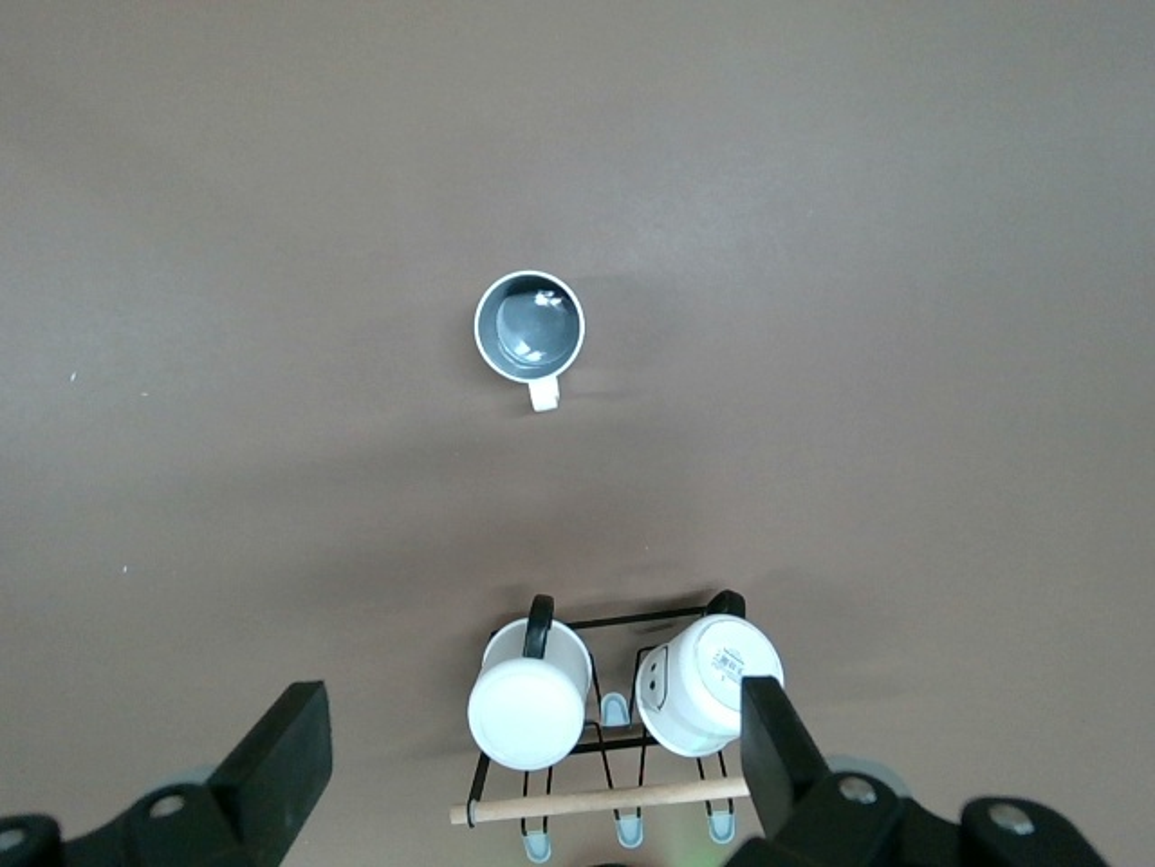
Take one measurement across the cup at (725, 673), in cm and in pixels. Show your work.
Physical span ≈ 12.2 cm
Edge pixels: (647, 724), (772, 644)
Apparent span = √((772 - 647)² + (724 - 644)²) = 148 px
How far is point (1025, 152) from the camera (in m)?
0.574
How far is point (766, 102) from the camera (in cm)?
57.2
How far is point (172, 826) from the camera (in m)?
0.099
